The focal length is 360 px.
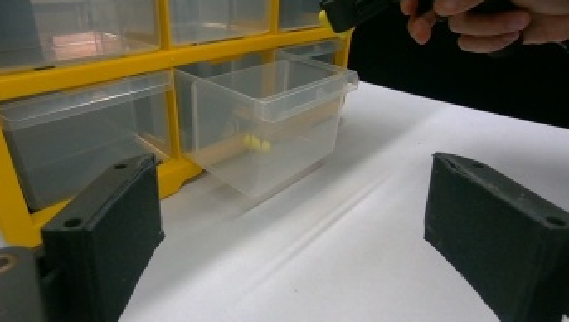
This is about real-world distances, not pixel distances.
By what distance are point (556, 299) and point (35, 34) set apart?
0.861 feet

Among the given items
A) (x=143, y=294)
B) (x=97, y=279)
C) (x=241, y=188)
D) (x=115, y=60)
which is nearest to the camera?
(x=97, y=279)

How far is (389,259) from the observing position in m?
0.264

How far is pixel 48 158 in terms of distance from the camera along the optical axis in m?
0.235

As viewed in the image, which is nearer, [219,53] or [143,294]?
[143,294]

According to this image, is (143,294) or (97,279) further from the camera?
(143,294)

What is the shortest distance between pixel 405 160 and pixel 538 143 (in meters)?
0.194

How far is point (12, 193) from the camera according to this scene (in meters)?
0.212

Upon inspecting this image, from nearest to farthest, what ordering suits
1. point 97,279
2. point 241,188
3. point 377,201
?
point 97,279 → point 241,188 → point 377,201

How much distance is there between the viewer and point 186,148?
0.310 m

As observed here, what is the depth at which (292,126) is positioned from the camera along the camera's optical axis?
28.1 centimetres

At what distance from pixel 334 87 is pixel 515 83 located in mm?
581

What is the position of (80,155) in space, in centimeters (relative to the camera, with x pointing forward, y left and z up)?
(25.0, 14.7, 0.4)

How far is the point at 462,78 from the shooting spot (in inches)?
29.82

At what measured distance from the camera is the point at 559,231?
2.42 inches

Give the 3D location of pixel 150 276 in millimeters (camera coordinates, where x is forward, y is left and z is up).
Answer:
(232, 88, -75)

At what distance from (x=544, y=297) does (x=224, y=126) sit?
22.7 centimetres

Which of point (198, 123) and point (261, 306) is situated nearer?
point (261, 306)

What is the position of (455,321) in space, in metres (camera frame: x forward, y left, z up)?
(0.222, -0.101, -0.095)

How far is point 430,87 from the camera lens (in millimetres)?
803

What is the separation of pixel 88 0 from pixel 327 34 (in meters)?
0.255

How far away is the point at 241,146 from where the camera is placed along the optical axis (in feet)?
0.871

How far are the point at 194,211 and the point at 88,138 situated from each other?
3.86 inches
